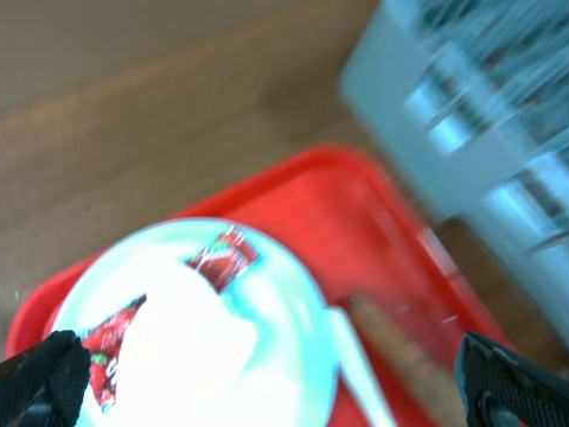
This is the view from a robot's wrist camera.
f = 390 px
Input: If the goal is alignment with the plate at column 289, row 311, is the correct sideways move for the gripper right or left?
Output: right
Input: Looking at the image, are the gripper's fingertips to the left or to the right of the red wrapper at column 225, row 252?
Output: right
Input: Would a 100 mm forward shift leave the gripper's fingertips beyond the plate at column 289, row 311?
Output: no
